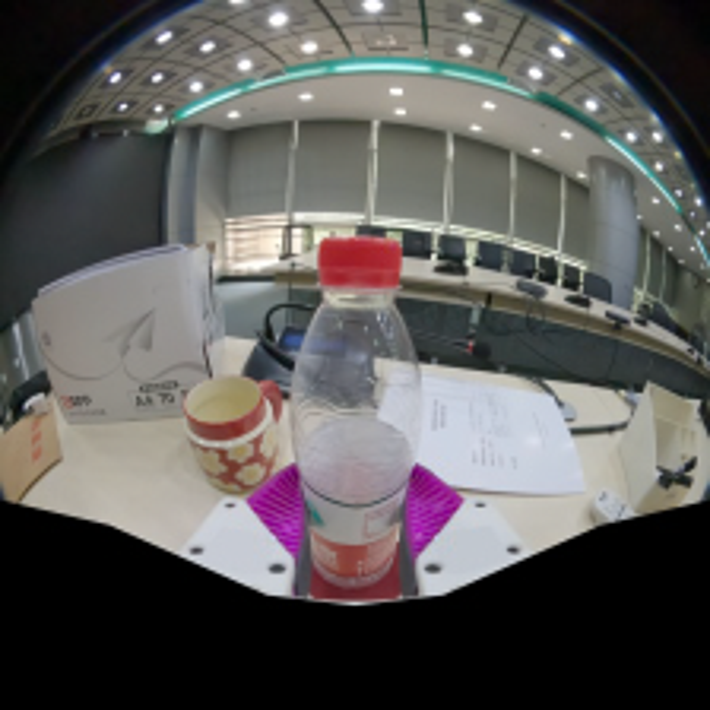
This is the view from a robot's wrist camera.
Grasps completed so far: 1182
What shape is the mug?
The mug is roughly cylindrical with a handle on one side.
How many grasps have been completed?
1182 grasps have been completed so far.
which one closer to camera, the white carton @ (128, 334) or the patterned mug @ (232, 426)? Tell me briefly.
Pretty sure it's the patterned mug.
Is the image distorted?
Yes, strong fisheye distortion.
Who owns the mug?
I can't tell from the photo who owns the mug.
